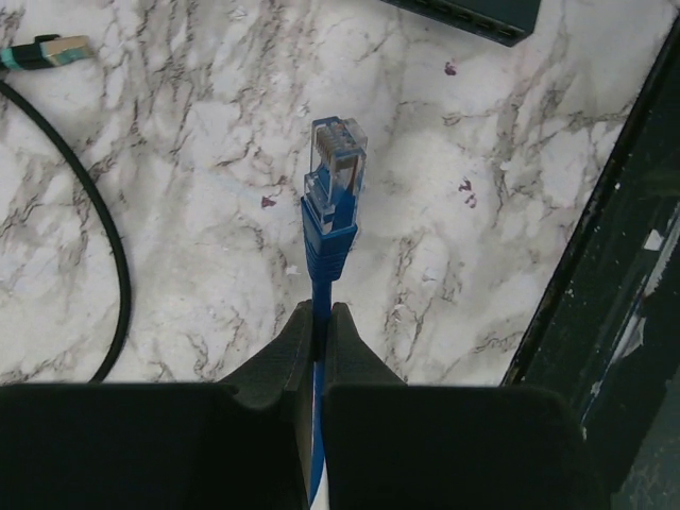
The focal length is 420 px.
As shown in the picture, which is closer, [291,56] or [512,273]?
[291,56]

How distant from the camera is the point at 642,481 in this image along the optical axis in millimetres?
337

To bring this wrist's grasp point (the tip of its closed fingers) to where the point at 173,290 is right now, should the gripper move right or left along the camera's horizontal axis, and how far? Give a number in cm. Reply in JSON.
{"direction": "left", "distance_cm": 9.8}

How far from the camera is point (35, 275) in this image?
0.241m

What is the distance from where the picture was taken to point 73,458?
3.1 centimetres

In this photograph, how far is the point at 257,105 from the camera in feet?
0.846

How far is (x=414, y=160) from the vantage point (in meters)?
0.281

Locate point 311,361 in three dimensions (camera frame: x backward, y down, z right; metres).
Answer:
(-0.117, 0.029, -0.009)

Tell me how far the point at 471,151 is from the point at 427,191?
4.3 cm

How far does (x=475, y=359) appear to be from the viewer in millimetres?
301

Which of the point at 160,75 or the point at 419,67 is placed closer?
the point at 160,75

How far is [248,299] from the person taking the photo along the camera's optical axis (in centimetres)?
26.7

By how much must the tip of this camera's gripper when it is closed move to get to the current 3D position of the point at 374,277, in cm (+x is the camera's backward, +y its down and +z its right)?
(-13.2, -0.7, 2.8)

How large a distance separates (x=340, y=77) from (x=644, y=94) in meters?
0.234

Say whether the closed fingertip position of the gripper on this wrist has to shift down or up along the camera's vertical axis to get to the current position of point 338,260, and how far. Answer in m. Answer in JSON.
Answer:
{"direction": "up", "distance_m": 0.019}

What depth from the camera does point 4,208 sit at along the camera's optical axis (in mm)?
236

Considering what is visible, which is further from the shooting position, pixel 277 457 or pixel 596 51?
pixel 596 51

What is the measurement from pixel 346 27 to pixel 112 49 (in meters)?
0.142

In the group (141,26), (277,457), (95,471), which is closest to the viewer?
(95,471)

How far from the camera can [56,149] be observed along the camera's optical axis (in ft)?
0.781

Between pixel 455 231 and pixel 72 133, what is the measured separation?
247 mm

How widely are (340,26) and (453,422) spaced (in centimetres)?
28.3

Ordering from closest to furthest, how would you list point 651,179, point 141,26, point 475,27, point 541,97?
point 141,26
point 475,27
point 541,97
point 651,179

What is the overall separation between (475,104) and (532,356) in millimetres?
189

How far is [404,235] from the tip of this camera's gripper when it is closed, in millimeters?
147

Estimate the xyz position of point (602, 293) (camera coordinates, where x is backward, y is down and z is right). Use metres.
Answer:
(-0.318, 0.026, 0.200)

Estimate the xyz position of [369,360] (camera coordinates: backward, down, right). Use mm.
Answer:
(-93, 22, 6)
